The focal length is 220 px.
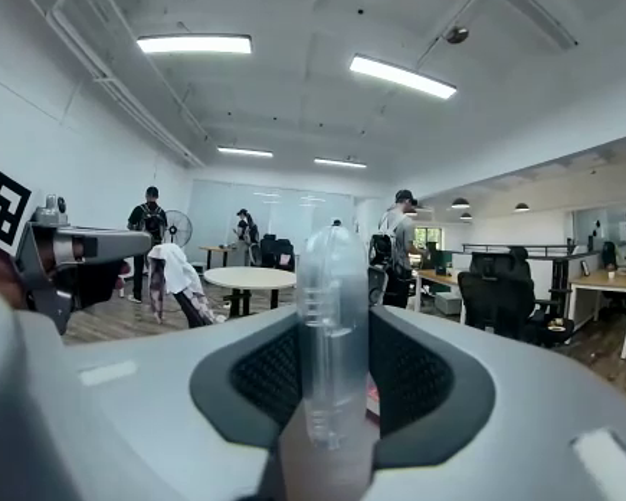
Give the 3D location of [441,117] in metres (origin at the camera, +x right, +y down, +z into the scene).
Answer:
(2.494, -2.563, 3.259)

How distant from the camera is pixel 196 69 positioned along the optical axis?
2.661 metres

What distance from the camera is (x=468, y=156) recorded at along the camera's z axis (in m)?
2.782

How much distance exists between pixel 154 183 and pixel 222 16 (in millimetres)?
3626

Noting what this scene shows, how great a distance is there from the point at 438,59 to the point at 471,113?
48.32 inches

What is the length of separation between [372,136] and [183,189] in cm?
505.7

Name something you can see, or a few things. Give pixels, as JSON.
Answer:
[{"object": "plastic bottle", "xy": [331, 324]}]

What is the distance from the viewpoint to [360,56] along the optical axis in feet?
4.625

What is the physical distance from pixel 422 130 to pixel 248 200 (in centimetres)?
459.9

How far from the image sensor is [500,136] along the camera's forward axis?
2.092 meters

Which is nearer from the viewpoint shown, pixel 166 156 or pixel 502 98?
pixel 502 98

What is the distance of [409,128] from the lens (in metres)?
3.940

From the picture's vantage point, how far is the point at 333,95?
320.9 centimetres

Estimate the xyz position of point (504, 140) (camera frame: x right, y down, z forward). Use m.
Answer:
(2.636, -1.424, 2.031)

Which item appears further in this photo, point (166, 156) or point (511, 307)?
point (166, 156)

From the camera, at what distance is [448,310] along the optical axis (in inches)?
116.73

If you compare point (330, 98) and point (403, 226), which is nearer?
point (403, 226)

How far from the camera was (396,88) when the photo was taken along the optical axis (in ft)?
8.863
